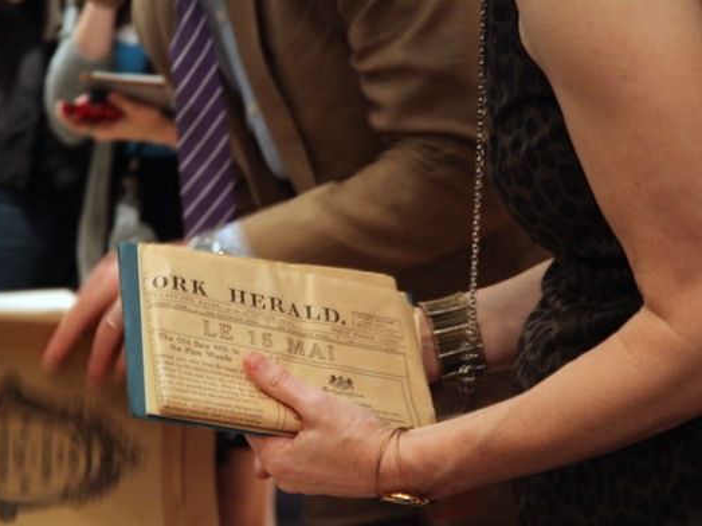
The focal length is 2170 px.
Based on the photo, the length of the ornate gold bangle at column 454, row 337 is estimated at 0.08 m.
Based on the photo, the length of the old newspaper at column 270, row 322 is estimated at 0.23 m.
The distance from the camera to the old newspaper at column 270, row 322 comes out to 1.66 m.
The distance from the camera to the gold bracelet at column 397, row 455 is 1.65 m.
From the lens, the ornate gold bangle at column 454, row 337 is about 1.80 m away.
